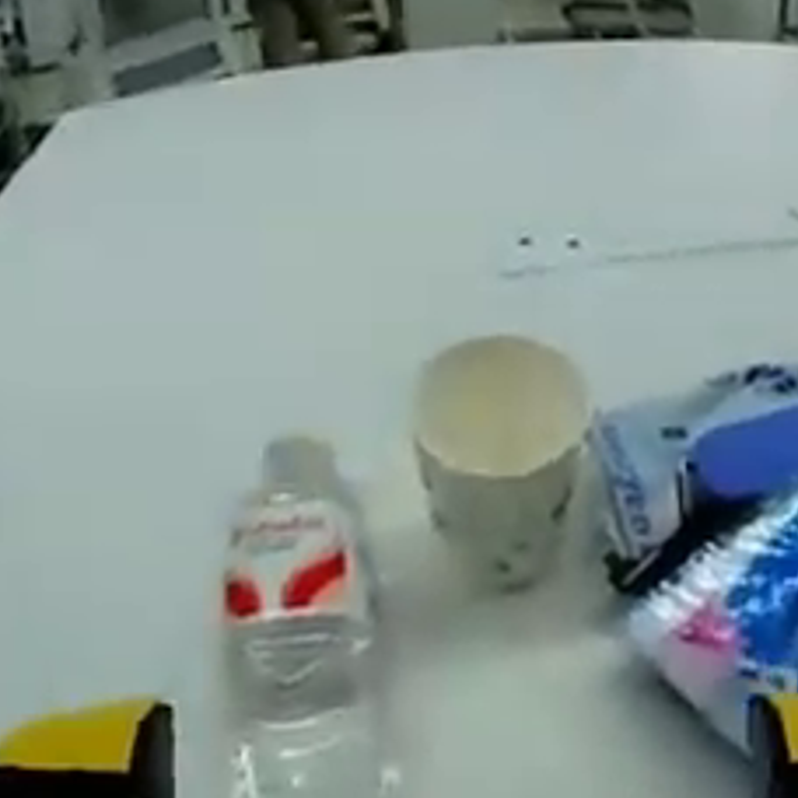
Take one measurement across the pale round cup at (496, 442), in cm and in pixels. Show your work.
Physical size ≈ 9.1 cm
Opposite edges: (472, 572), (516, 338)
Size in pixels = √((516 − 472)² + (572 − 338)²) = 238 px
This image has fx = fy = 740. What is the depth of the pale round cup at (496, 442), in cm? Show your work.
Distance from the camera = focal length × physical size / size in pixels = 740 × 9.1 / 238 = 28.3 cm
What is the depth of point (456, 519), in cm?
26.1
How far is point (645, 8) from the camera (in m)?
2.751
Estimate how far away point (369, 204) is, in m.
0.570
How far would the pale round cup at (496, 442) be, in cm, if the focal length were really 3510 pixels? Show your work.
Distance from the camera = focal length × physical size / size in pixels = 3510 × 9.1 / 238 = 134.2 cm
